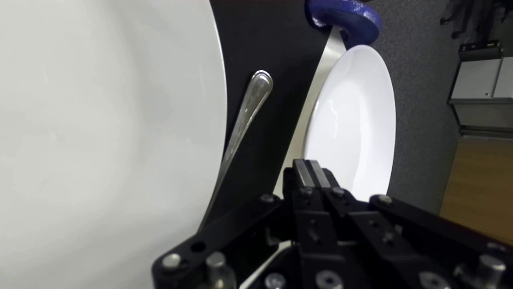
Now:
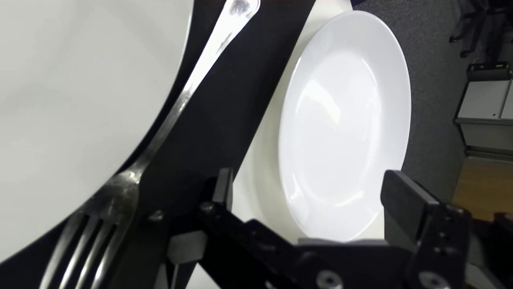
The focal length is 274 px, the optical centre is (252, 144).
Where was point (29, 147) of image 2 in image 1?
[114, 257]
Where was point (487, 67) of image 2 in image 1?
[479, 46]
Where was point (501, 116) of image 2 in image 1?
[494, 95]
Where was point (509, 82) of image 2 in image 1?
[500, 60]
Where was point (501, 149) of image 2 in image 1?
[495, 127]
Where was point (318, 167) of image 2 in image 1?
hidden
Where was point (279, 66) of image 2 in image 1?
[291, 128]
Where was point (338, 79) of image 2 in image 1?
[340, 124]
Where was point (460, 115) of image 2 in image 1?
[453, 96]
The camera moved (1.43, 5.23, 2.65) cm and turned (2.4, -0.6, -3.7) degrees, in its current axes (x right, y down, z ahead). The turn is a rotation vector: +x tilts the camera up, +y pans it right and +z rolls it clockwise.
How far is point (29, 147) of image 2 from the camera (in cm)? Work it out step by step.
In image 1: (114, 257)
Lens distortion: small
With the camera's turn undone = (114, 257) rotated by (-2.4, 0.6, 3.7) degrees = (108, 261)
Disparity in y = 261 − 147 = 114 px
Pixels from centre = 261 − 144 = 117 px
Depth = (focal length × move down − pixels from centre × move ahead) ÷ disparity = (274 × 5.23 − 117 × 2.65) ÷ 114 = (1433.02 − 310.05) ÷ 114 = 1122.97 ÷ 114 = 9.9 cm
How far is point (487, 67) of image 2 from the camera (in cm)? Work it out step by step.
In image 1: (479, 46)
Lens distortion: small
With the camera's turn undone = (479, 46) rotated by (-2.4, 0.6, 3.7) degrees = (486, 73)
Disparity in y = 73 − 67 = 6 px, too small to triangulate
Depth by eye ≈ 266.9 cm
